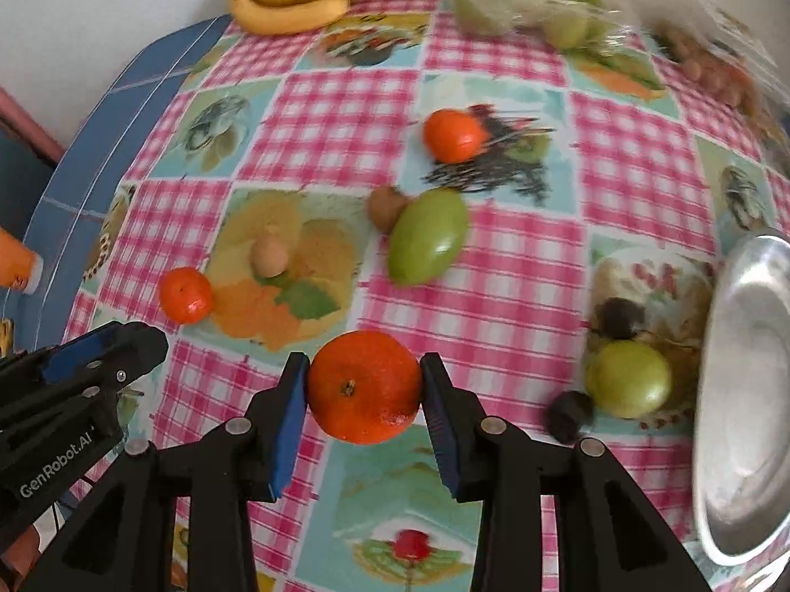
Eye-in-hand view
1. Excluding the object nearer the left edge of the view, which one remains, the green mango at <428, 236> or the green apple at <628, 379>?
the green apple
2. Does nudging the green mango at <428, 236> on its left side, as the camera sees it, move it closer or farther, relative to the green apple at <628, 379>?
closer
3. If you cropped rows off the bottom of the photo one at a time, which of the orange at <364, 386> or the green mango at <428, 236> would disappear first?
the orange
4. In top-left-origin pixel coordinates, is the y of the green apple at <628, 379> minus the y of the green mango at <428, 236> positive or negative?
positive
